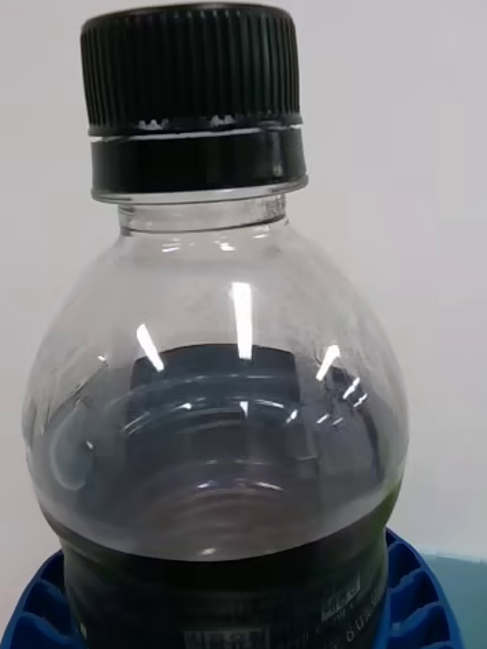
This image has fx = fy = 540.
The camera depth at the spot at pixel [416, 427] is 37.6 cm.
The segment joining the spot at pixel [472, 412] and the spot at pixel [370, 278] has a length of 12.5 cm.
The distance between the lens and the spot at pixel [370, 278] is 35.9 cm.
Judging by eye, the spot at pixel [318, 226] is 35.7 cm from the camera.
In camera coordinates, the spot at pixel [401, 164] has a depth of 35.5 cm.
